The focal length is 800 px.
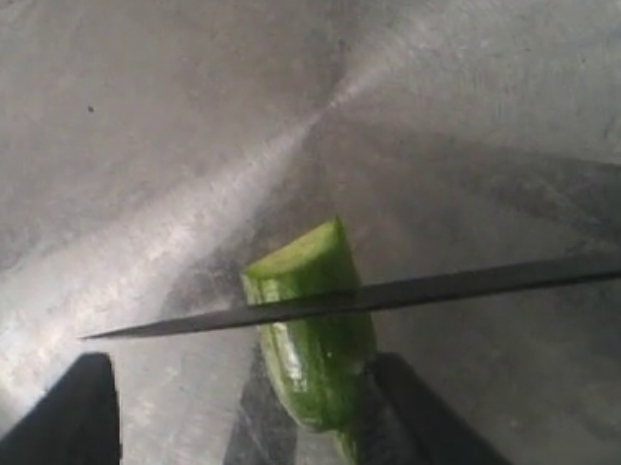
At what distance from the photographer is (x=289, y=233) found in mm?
194

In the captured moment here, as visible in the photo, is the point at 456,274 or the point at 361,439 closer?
the point at 361,439

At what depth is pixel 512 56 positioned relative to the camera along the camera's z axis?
0.201m

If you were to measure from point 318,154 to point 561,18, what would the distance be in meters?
0.067

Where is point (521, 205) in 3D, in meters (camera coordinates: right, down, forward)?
(0.050, -0.007, 0.197)

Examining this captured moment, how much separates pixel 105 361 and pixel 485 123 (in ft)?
0.401

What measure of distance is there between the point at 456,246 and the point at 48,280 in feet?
0.321

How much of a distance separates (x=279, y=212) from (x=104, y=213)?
0.043 meters

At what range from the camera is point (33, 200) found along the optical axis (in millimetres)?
191

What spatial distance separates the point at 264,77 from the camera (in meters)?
0.197

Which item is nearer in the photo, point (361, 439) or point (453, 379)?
point (361, 439)

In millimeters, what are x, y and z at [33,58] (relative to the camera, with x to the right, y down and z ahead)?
(-69, -44, 194)

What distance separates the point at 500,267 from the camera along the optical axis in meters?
0.195

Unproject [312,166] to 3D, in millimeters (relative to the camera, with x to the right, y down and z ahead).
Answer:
(0, -16, 196)

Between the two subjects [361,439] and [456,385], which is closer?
[361,439]

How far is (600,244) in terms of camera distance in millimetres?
197

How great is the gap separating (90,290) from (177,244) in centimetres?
2.4

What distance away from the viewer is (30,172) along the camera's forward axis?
0.628ft

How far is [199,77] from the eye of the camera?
196mm

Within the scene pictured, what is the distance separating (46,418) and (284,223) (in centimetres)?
10.7

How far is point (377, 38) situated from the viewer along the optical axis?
7.85 inches
